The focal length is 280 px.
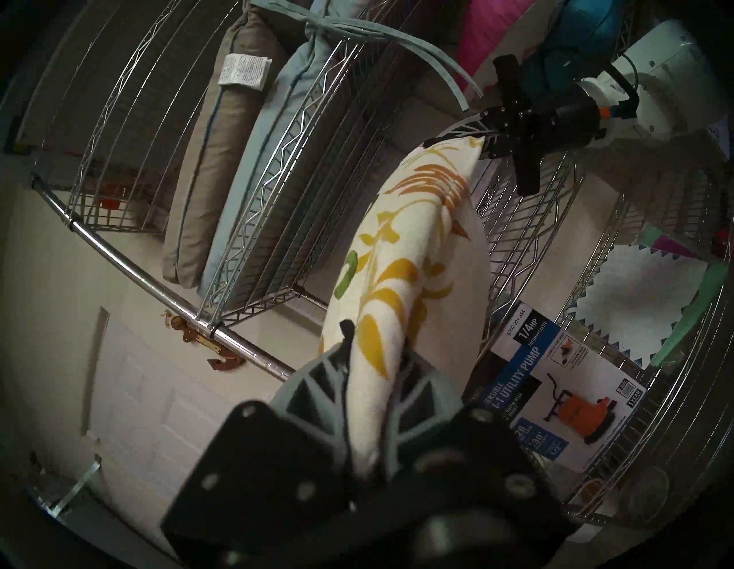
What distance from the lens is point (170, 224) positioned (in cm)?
46.5

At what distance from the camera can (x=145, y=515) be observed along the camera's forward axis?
1134mm

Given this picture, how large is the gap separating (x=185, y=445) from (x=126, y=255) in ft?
2.74

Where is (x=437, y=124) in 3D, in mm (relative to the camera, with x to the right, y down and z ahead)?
(246, -534, 901)

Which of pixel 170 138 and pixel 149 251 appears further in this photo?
pixel 149 251

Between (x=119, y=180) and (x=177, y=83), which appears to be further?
(x=119, y=180)

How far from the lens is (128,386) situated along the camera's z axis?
1.07 meters

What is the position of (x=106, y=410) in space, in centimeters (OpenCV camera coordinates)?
(-125.9, 62.3, 109.7)

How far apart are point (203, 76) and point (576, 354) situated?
99.3cm

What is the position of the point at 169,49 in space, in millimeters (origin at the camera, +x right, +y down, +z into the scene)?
(-414, -494, 459)

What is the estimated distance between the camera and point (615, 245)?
619 millimetres

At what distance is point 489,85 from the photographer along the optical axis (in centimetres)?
57.3

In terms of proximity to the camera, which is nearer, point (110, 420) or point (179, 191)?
point (179, 191)

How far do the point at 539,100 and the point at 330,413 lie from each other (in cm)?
32.0

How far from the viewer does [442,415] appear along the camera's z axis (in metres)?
0.08

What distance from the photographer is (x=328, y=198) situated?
67.5 centimetres

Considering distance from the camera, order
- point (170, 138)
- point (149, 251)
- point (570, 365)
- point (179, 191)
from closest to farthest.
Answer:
point (570, 365), point (179, 191), point (170, 138), point (149, 251)

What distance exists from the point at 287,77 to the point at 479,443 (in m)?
0.51

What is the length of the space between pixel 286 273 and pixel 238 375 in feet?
1.72

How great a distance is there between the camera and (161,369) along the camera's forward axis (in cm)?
102.9

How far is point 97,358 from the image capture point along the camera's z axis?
106.3cm

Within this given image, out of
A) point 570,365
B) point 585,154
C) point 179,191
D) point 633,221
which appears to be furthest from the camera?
point 585,154

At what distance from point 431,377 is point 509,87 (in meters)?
0.31
